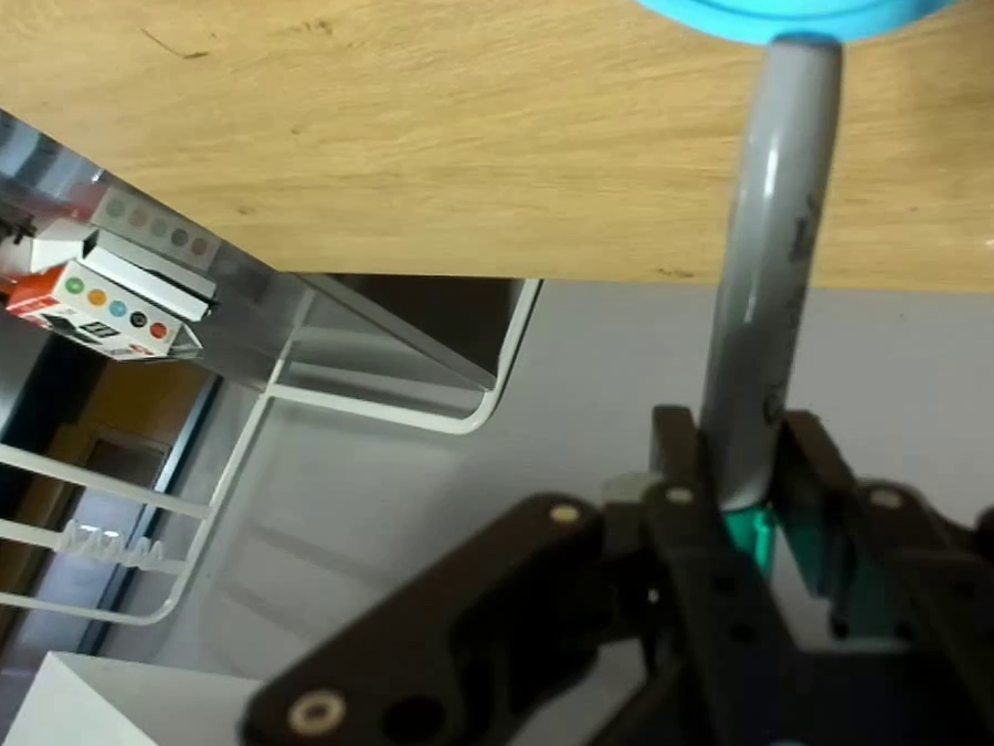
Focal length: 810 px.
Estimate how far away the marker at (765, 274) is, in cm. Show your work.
True size ~ 1.4 cm
Edges: (723, 266), (807, 282)
Size in the image = sqrt((807 - 723)**2 + (282 - 266)**2) = 86 px
Distance = focal length * true size / size in the image = 810 * 1.4 / 86 = 13.2 cm
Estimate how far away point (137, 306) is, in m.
1.106
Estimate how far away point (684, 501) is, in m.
0.125
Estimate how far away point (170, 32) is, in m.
0.427
